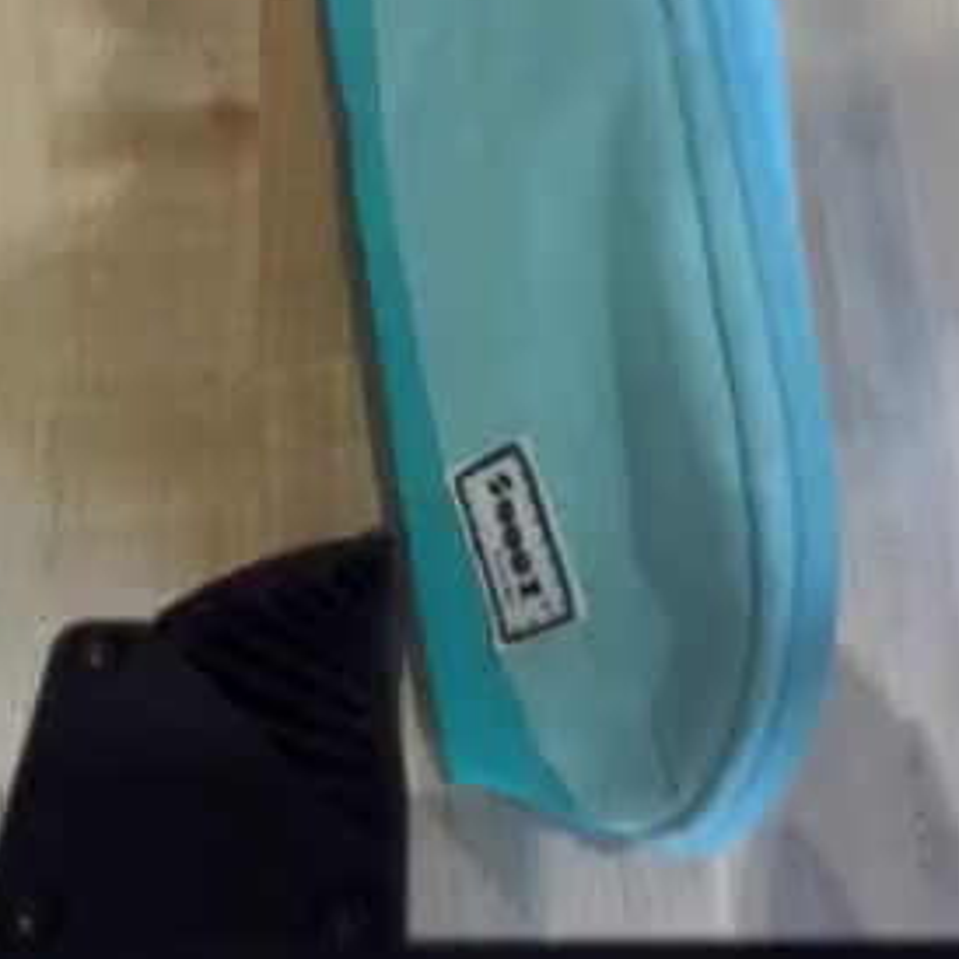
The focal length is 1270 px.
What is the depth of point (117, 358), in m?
0.268
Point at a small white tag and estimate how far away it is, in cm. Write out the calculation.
Position in the image: (523, 572)
Edges: (484, 455), (543, 631)
Apparent span = √((543 - 484)² + (631 - 455)²) = 186 px
Real span ≈ 3.3 cm
Depth = focal length · real span / apparent span = 1270 · 3.3 / 186 = 22.5 cm
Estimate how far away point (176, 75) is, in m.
0.292
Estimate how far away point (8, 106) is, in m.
0.282
